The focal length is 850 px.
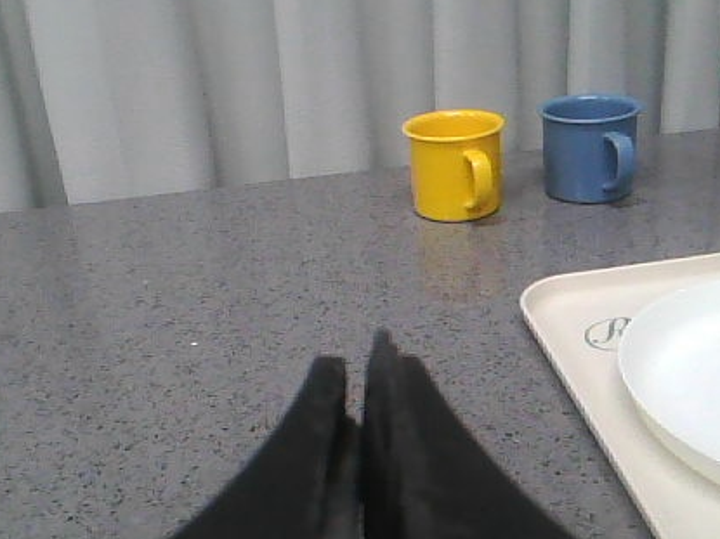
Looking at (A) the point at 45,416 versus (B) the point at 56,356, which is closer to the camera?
(A) the point at 45,416

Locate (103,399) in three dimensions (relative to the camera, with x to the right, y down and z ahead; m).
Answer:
(-0.136, 0.069, 0.461)

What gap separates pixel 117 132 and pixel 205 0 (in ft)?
0.449

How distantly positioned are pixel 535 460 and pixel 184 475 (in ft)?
0.518

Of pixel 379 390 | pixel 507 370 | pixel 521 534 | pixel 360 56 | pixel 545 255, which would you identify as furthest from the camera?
pixel 360 56

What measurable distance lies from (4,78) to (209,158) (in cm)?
18.0

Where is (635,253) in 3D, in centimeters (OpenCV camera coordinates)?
(18.2, -1.0, 56.1)

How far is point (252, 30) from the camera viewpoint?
723 mm

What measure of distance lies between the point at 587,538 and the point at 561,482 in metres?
0.033

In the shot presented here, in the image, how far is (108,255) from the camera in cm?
64.5

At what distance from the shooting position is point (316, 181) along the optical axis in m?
0.760

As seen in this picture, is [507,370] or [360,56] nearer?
[507,370]

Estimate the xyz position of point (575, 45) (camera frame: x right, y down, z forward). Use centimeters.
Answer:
(19.1, -19.8, 74.4)

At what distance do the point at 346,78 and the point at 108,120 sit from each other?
207 mm

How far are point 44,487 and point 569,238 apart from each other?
371mm

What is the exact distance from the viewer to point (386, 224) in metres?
0.650

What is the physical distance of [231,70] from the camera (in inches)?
29.10

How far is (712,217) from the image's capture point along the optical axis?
1.973 feet

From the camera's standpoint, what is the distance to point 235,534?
0.072 m

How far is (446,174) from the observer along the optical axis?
621mm

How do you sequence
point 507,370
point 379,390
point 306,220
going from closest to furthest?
point 379,390, point 507,370, point 306,220

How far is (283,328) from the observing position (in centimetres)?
51.4

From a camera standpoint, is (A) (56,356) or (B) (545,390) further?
(A) (56,356)
